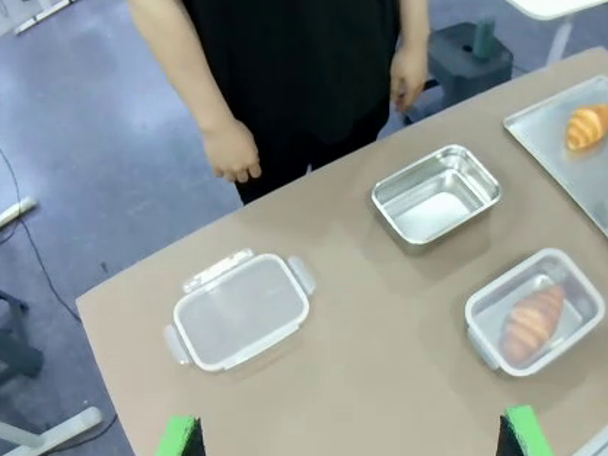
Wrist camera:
Between the point at (126, 108) and the point at (357, 431), what's closest to the camera? Answer in a sentence. -> Between the point at (126, 108) and the point at (357, 431), the one that comes first in depth is the point at (357, 431).
Estimate how far from the lens the point at (228, 429) is. No need to be exact. Answer in a sentence. -> Measured from the camera, the point at (228, 429) is 69 centimetres away.
What distance is the point at (117, 394) from the camera at? No need to be exact. Answer in a sentence. -> By my estimate, the point at (117, 394) is 73 centimetres from the camera.
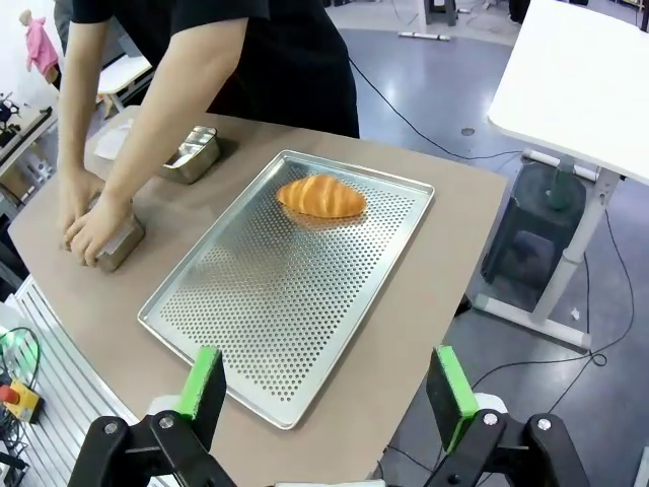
Between the point at (568, 293) and the point at (616, 98), what's closest to the camera? Answer in a sentence. -> Between the point at (568, 293) and the point at (616, 98), the one that comes first in depth is the point at (616, 98).
Estimate how far from the lens the point at (363, 25) is. No need to be exact. Answer in a sentence. -> Measured from the camera, the point at (363, 25) is 332 centimetres away.
What distance is the point at (509, 19) from the camera at? No need to be exact. Answer in a sentence. -> By my estimate, the point at (509, 19) is 309 centimetres from the camera.
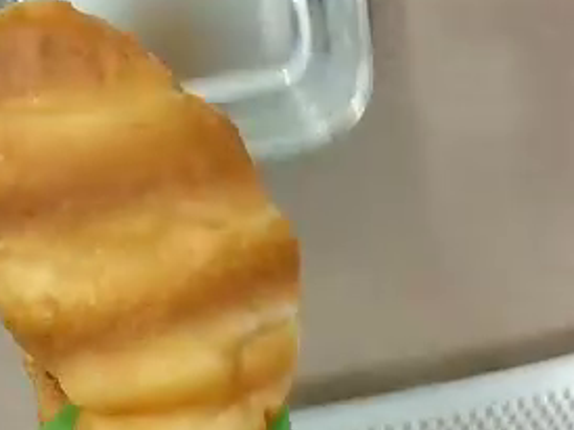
Estimate how far from the lens the point at (174, 384) is. No need to be exact. Answer in a sentence. -> Measured from the camera, the point at (174, 384) is 11 centimetres away.
What distance is the point at (3, 78) from the camera at? No need to be exact. Answer in a sentence. -> By my estimate, the point at (3, 78) is 10 centimetres from the camera.
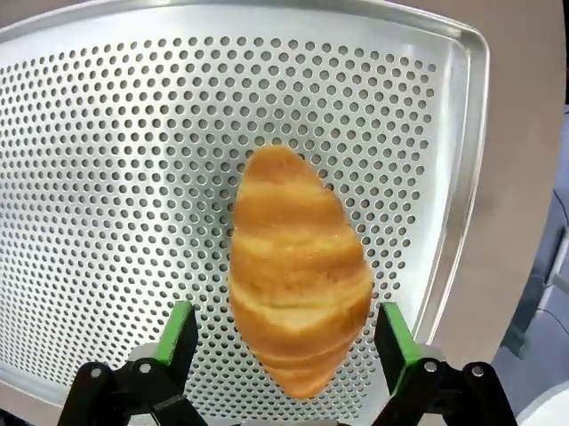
Estimate how far from the lens the point at (27, 111) is. No need to be exact. Answer in a sentence. -> Measured from the camera, the point at (27, 111) is 14 centimetres away.
What distance is the point at (330, 50) from the camera at? No need to be exact. Answer in a sentence. -> By my estimate, the point at (330, 50) is 14 centimetres from the camera.
